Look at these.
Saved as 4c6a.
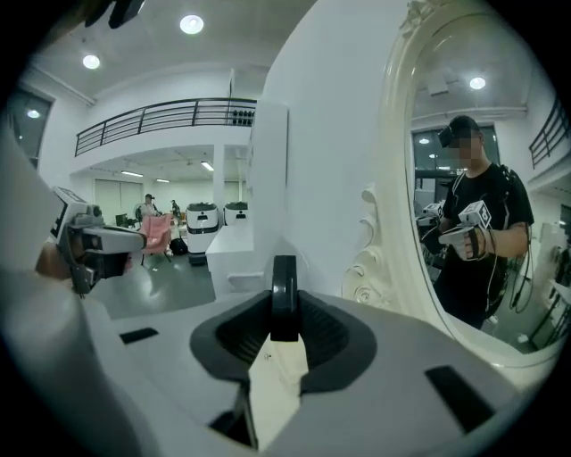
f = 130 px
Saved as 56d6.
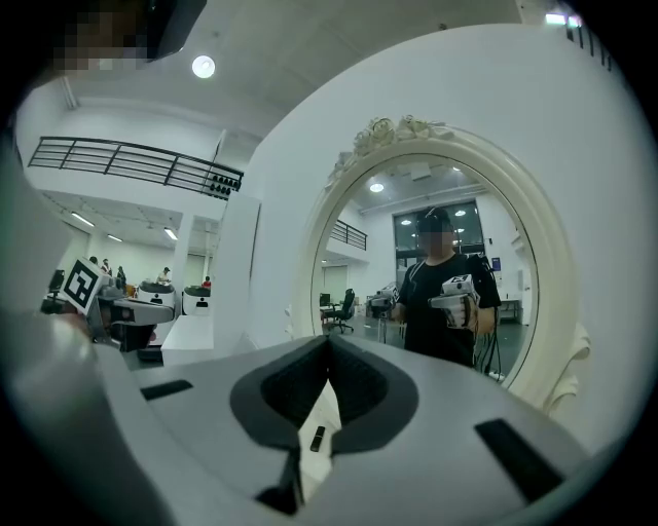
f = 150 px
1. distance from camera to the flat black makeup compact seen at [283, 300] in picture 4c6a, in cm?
9.6
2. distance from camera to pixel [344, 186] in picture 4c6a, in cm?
39.3
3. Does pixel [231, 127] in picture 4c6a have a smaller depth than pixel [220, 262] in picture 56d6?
nope
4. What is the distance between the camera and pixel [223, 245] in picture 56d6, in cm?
96.6
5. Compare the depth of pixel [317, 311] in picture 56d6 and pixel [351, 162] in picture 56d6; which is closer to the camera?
pixel [351, 162] in picture 56d6
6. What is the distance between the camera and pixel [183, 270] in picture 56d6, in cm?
215.3
